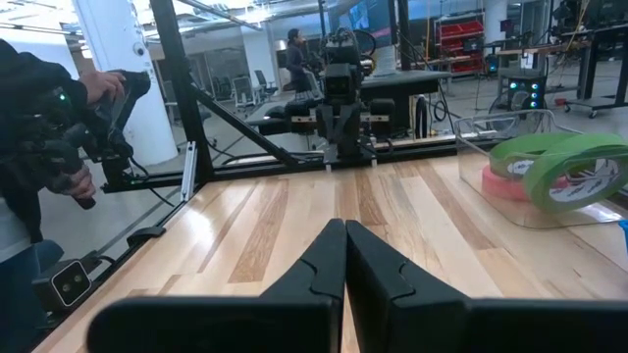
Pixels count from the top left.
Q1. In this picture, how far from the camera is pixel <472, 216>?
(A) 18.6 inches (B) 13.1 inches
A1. (A) 18.6 inches

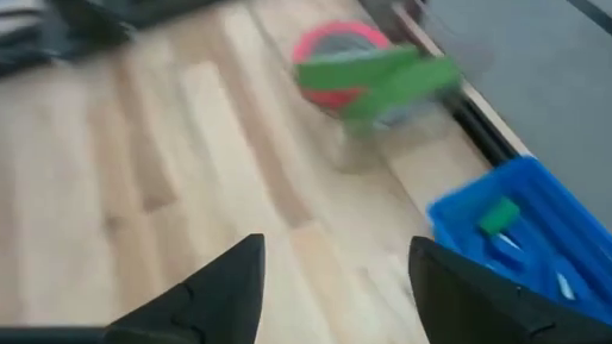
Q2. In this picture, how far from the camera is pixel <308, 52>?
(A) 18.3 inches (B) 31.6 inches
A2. (A) 18.3 inches

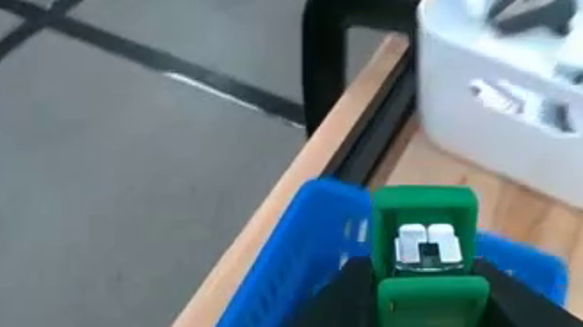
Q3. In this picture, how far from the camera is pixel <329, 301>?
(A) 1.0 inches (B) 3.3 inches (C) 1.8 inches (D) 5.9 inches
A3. (B) 3.3 inches

